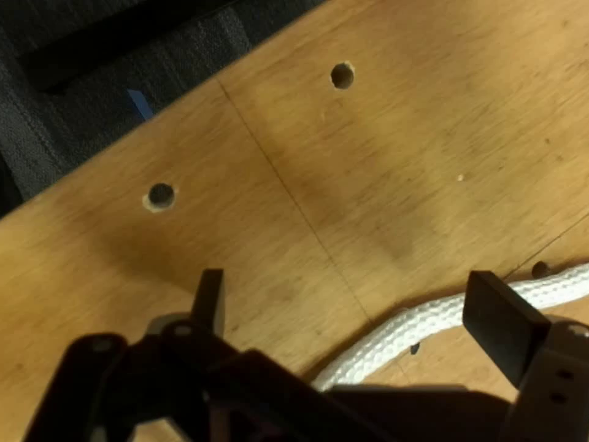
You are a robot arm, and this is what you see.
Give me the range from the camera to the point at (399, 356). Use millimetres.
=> 208
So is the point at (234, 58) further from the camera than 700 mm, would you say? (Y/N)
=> Y
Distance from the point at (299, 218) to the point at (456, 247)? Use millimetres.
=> 75
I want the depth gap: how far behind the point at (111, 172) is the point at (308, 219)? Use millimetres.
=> 27
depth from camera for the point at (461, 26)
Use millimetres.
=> 183
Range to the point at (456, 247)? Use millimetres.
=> 205
